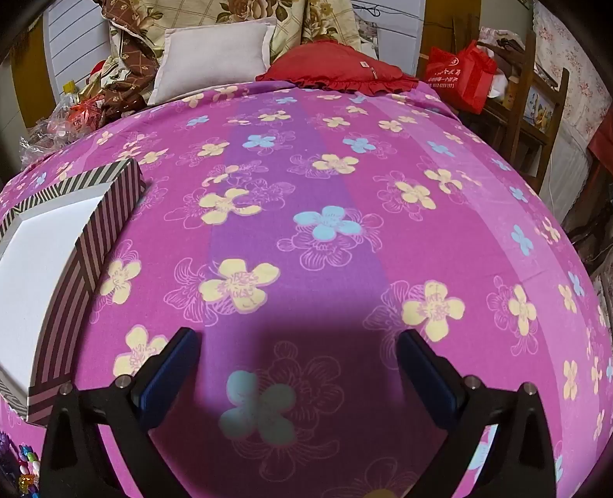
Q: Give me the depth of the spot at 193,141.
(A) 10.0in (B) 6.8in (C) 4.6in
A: A
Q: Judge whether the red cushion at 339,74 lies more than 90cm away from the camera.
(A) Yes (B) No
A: B
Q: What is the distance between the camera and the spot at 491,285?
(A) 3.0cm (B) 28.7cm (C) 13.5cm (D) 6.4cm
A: C
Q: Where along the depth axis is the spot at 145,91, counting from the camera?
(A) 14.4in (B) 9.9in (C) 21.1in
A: C
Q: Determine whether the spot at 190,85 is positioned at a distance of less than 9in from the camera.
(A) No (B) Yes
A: A
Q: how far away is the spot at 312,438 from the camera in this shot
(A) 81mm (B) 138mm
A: A
